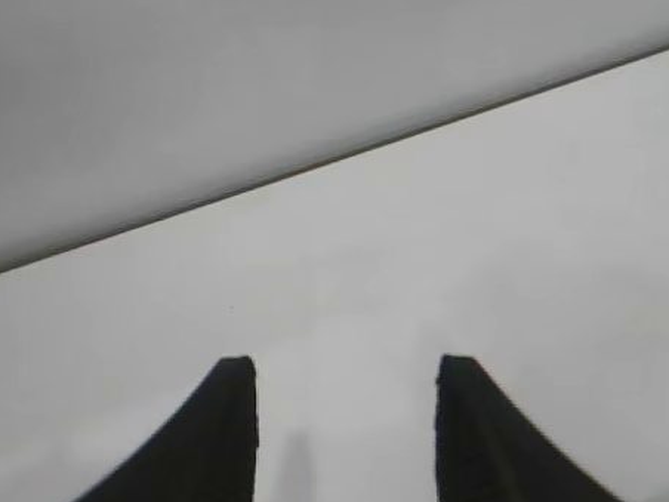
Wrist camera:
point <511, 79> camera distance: 0.347 meters
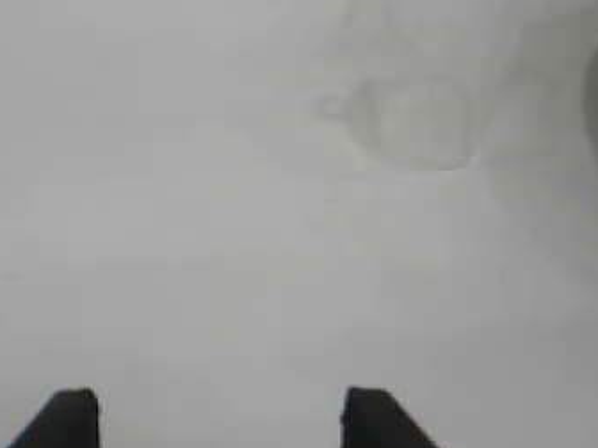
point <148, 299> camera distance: 0.406 meters
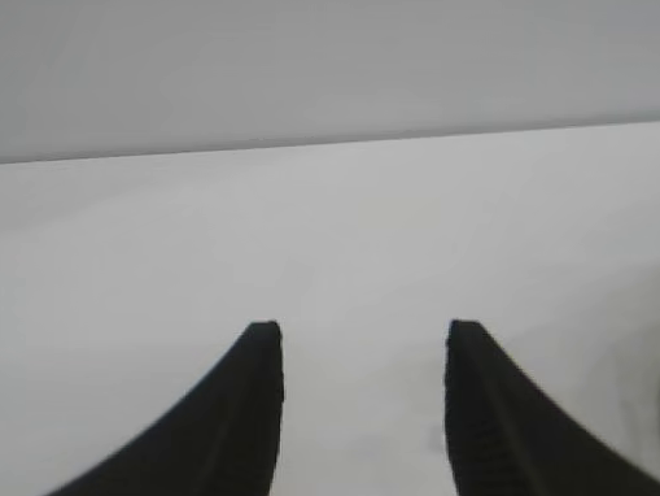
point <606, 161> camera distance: 0.585 meters
